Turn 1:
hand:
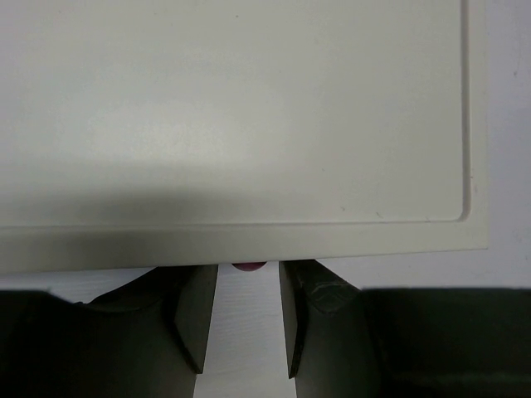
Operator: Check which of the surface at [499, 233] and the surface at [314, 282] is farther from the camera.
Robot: The surface at [499, 233].
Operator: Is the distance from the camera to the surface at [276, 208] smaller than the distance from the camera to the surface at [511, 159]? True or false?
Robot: True.
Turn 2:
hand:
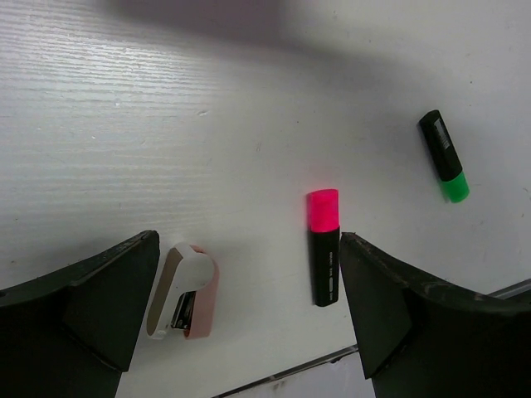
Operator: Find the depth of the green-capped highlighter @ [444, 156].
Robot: 12.9 inches.
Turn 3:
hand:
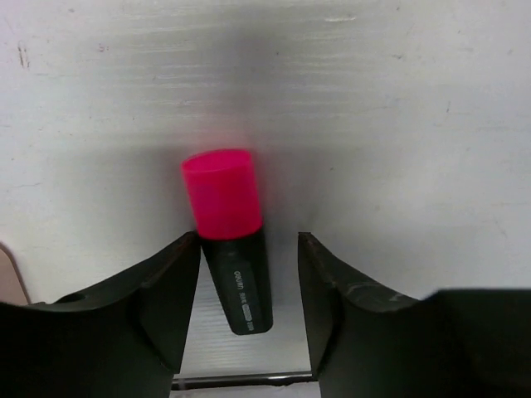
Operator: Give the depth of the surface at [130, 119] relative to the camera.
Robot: 4.7 inches.
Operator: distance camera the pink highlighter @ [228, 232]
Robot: 5.2 inches.
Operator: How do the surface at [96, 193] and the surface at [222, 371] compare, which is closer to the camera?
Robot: The surface at [96, 193].
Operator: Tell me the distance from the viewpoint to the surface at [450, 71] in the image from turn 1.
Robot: 4.4 inches.
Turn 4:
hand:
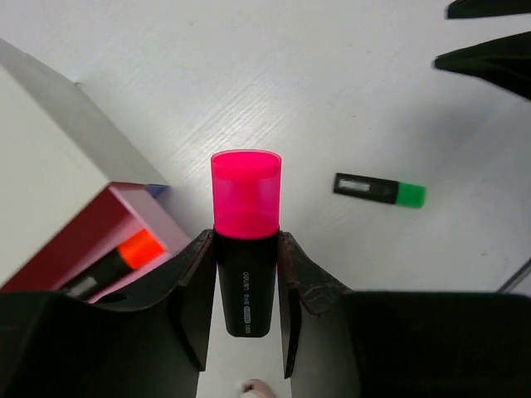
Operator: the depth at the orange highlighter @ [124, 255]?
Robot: 11.3 inches.
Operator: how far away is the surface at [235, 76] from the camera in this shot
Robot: 15.1 inches.
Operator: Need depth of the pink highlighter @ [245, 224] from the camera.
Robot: 5.1 inches.
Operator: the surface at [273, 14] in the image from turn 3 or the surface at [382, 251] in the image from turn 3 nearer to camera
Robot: The surface at [273, 14] in the image from turn 3.
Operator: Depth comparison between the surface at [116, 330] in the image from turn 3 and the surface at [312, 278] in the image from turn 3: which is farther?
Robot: The surface at [312, 278] in the image from turn 3.
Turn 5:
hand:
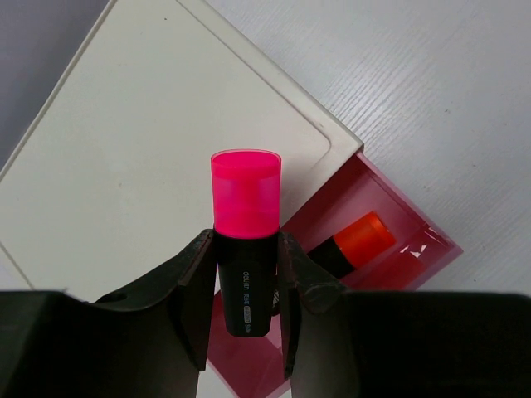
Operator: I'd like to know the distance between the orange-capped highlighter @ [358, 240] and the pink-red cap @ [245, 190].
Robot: 4.7 inches.
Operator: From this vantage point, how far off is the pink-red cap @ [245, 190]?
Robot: 4.9 inches.
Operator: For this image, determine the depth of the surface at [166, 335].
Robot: 2.7 inches.
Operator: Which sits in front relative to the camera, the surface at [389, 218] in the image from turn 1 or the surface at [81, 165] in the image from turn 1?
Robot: The surface at [81, 165] in the image from turn 1.
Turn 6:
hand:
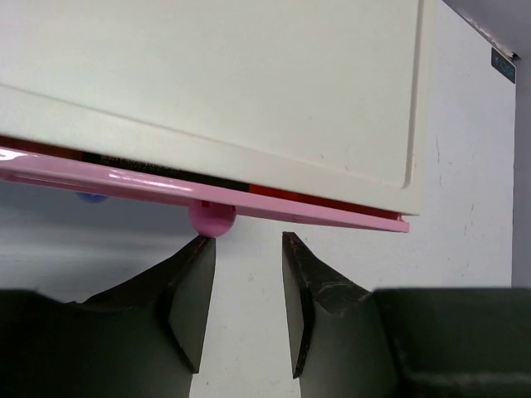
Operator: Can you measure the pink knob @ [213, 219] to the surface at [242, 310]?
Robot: 6.8 inches.
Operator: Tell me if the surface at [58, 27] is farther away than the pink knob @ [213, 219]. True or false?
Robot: False.
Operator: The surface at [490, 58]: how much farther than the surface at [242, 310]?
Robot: 11.5 inches.
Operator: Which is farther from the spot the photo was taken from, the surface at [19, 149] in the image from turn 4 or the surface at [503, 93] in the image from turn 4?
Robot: The surface at [503, 93] in the image from turn 4.
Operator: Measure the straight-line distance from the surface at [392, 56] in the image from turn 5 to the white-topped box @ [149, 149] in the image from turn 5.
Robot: 9.3 inches.
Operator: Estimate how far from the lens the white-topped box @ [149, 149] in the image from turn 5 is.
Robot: 7.6 inches.
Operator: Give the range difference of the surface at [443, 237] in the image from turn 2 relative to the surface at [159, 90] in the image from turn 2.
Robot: 6.6 inches.
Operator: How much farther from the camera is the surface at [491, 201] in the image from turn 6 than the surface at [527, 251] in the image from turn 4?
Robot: 6.8 inches.
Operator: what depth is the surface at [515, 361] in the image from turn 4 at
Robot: 1.2 inches.
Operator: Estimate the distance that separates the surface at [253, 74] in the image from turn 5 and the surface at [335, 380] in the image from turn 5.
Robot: 6.0 inches.
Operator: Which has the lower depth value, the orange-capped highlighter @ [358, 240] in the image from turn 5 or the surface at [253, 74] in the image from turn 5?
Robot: The surface at [253, 74] in the image from turn 5.
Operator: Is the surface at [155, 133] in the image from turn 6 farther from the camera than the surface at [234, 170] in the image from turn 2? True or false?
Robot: False.
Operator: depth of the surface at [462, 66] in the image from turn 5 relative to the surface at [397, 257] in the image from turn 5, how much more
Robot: 2.4 inches.
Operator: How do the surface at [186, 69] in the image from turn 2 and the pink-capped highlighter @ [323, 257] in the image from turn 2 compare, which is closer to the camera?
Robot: The surface at [186, 69] in the image from turn 2.
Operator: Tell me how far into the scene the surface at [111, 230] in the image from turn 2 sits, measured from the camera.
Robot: 8.2 inches.
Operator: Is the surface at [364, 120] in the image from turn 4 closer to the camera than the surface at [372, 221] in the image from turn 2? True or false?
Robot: False.
